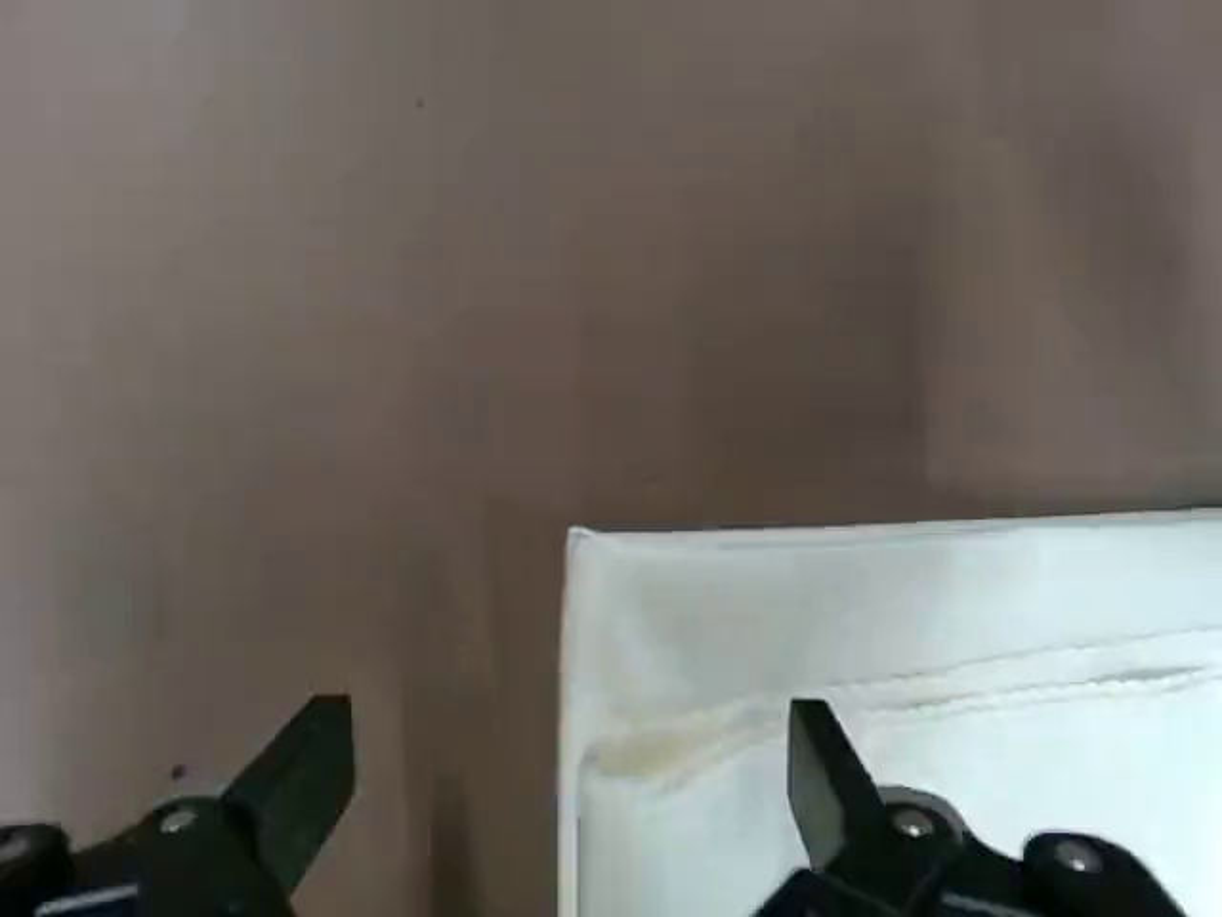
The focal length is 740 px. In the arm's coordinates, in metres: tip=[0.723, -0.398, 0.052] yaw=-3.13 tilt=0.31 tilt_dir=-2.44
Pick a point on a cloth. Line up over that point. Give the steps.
Cloth: at (1016, 669)
Where the gripper would land: (543, 664)
Offset right in the image ≈ 0.149 m
Offset up in the image ≈ -0.008 m
Image right, in the arm's axes = (cos(yaw), sin(yaw)) = (cos(-3.13), sin(-3.13)) = (-1.000, -0.012)
Image up, in the arm's axes = (-sin(yaw), cos(yaw)) = (0.012, -1.000)
Move = offset right × image right + offset up × image up = 0.149 × (-1.000, -0.012) + (-0.008) × (0.012, -1.000) = (-0.149, 0.006) m
Goal = tip + move = (0.723, -0.398) + (-0.149, 0.006) = (0.574, -0.392) m
Distance to move = √((-0.149)² + 0.006²) = 0.149 m
Already lined up (within 0.02 m)? 0.149 ≥ 0.02, so no
